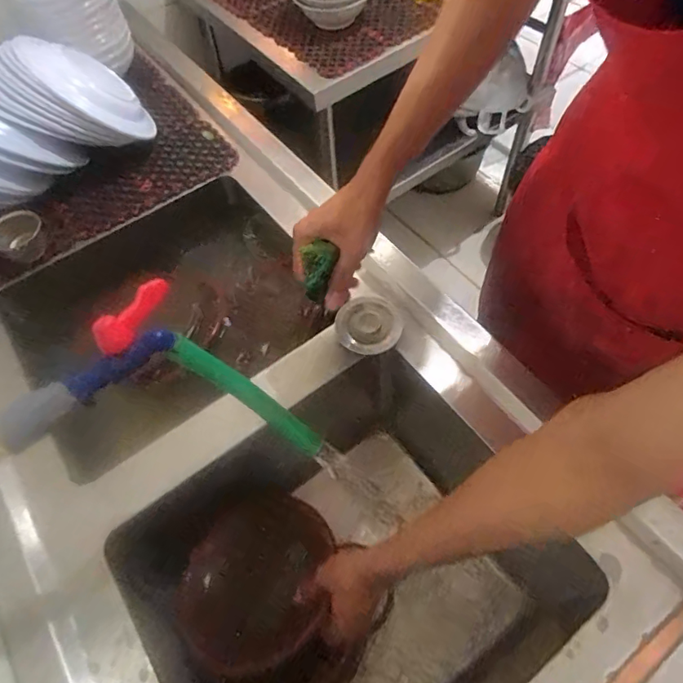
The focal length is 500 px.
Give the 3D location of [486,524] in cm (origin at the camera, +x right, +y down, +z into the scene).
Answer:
(10.9, 13.7, 38.1)

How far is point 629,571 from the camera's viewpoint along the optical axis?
1.647ft

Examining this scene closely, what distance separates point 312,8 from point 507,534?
980 millimetres

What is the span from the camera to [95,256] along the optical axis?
76.1 centimetres

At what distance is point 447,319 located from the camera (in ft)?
2.118

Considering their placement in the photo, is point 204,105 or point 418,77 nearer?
point 418,77

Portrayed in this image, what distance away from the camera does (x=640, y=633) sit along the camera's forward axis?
0.475 m

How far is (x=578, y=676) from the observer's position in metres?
0.458

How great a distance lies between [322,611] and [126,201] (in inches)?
26.00

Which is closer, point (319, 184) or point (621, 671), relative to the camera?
point (621, 671)

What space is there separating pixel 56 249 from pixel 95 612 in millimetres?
521

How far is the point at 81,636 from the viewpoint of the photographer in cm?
49.8

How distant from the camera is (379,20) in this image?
1004mm

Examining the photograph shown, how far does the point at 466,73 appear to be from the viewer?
1.585ft

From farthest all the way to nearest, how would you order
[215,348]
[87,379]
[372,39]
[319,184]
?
[372,39]
[319,184]
[215,348]
[87,379]

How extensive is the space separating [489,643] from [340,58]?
1006 millimetres

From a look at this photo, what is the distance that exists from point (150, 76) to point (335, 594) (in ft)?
3.156

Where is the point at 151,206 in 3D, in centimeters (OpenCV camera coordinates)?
(-30.5, -21.6, 79.2)

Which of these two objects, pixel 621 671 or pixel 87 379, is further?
pixel 621 671

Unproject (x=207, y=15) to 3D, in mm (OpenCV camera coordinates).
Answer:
(-360, -875, 1317)

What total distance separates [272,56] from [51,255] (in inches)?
23.31

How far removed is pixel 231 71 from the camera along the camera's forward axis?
1.388 meters

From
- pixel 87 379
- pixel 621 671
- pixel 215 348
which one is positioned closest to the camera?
pixel 87 379
